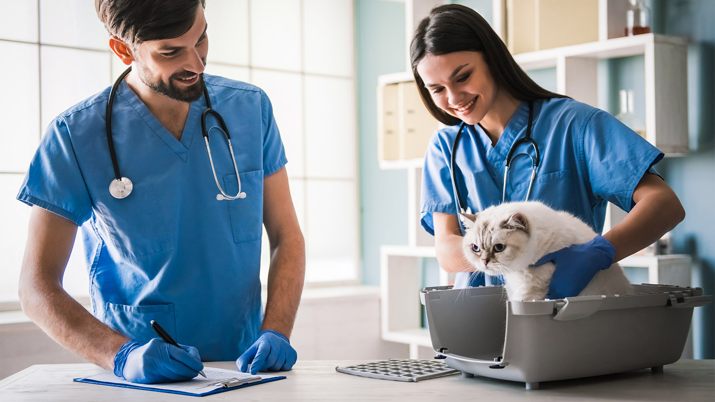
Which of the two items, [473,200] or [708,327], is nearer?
[473,200]

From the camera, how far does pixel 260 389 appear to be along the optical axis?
1106 millimetres

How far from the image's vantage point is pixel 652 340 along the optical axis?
1151 millimetres

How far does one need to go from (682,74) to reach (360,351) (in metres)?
2.22

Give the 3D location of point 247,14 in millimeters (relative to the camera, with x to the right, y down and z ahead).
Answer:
(-657, -1118, 3650)

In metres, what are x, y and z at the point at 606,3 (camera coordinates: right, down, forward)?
(0.97, -0.77, 2.36)

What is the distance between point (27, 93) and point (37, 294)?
199 cm

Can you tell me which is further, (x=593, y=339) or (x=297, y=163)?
(x=297, y=163)

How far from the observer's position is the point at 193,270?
1491 millimetres

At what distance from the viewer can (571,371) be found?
1.06 m

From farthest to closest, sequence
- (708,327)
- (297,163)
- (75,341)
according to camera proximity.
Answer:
(297,163) → (708,327) → (75,341)

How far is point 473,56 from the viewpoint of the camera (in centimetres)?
149

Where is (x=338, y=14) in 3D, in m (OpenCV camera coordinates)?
(-0.12, -1.23, 4.00)

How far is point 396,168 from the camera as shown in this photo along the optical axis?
343 cm

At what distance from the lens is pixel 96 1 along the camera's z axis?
1.52 metres

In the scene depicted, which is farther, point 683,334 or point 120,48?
point 120,48

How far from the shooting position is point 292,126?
3859 millimetres

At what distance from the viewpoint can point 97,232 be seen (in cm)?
151

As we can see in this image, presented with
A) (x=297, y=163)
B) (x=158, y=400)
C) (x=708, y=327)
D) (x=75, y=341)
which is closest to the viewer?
(x=158, y=400)

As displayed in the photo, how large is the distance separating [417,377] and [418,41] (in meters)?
0.84

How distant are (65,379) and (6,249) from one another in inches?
78.5

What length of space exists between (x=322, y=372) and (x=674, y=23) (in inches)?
82.4

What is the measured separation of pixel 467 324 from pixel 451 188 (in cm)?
51
